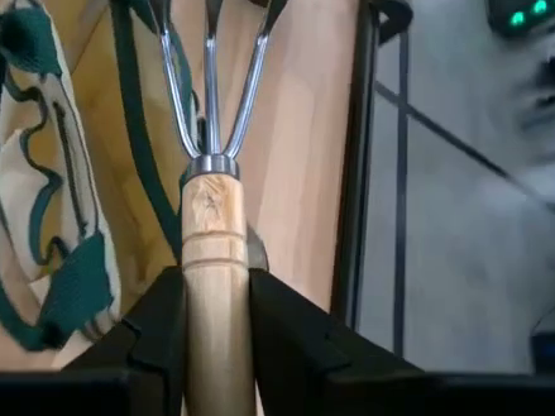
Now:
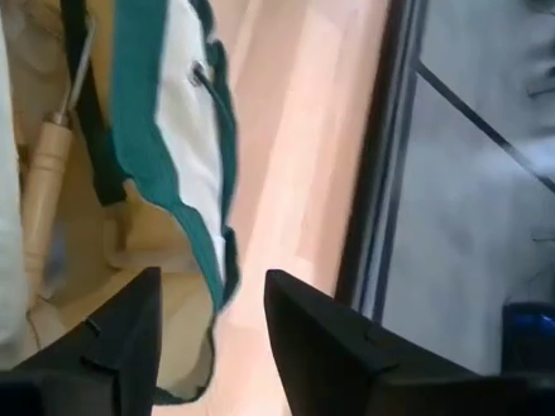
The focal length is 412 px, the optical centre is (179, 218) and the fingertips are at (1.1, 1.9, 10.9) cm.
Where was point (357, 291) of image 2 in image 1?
[348, 316]
